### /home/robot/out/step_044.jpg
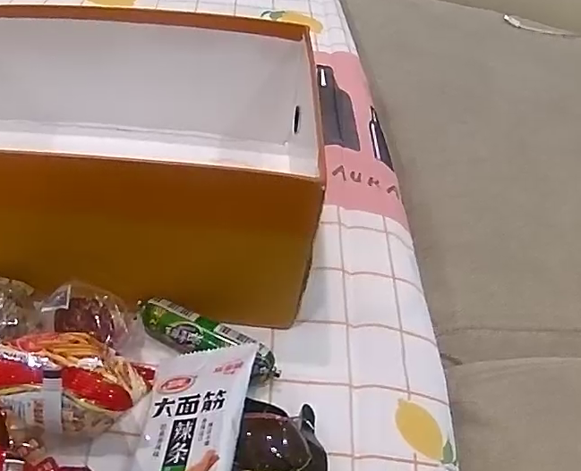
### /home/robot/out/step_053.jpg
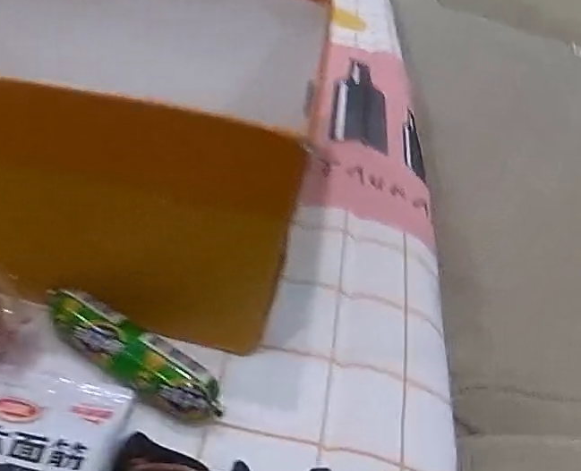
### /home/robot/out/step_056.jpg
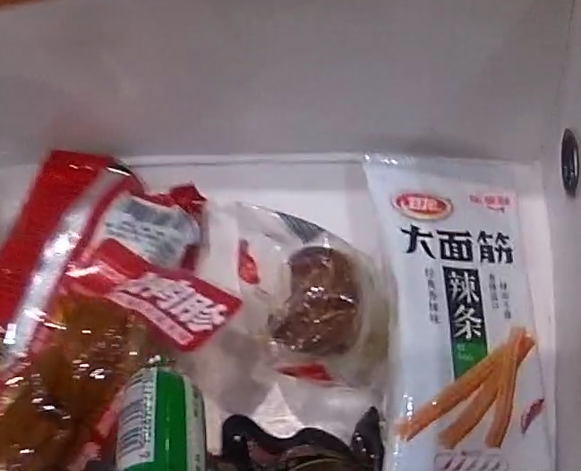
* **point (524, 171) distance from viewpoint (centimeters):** 26.1
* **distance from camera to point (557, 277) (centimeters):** 23.6
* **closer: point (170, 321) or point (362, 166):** point (170, 321)
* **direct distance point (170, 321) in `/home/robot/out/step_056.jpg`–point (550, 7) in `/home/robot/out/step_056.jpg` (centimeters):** 15.5
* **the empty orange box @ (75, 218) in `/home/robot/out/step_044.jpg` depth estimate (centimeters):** 35.9
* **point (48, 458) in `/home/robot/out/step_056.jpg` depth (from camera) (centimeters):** 18.6
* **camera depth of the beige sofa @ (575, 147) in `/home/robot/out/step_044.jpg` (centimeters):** 67.9
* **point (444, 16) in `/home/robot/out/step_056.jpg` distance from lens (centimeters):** 20.2
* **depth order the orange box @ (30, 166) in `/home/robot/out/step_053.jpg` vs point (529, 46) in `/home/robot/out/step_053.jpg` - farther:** point (529, 46) in `/home/robot/out/step_053.jpg`
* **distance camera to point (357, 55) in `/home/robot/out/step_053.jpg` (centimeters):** 62.0
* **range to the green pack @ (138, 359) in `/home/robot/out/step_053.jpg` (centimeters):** 26.1
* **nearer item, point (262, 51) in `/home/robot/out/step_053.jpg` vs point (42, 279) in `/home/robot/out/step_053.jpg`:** point (42, 279) in `/home/robot/out/step_053.jpg`
